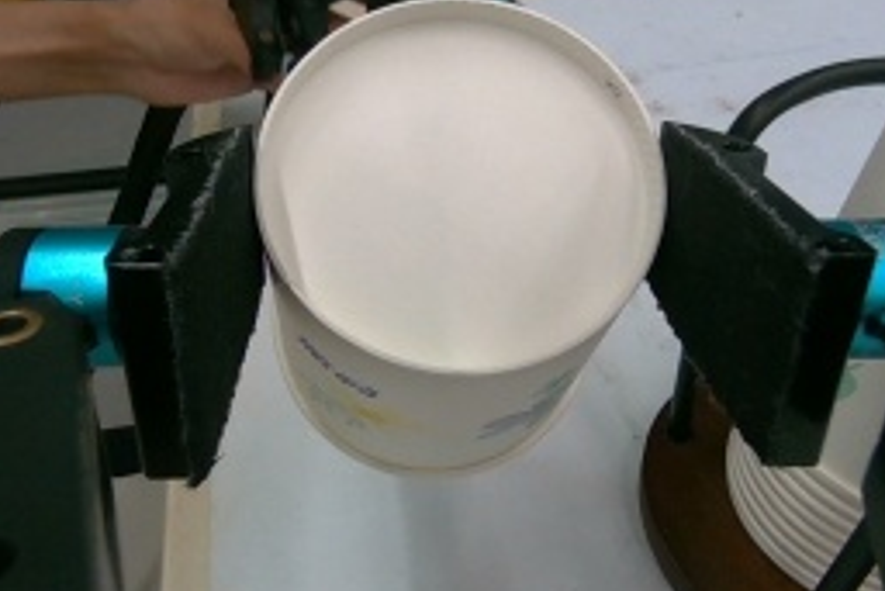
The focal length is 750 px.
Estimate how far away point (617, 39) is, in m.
0.494
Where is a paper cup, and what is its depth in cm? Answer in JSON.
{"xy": [461, 198], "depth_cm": 10.7}
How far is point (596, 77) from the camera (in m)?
0.116
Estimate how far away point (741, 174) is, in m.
0.091
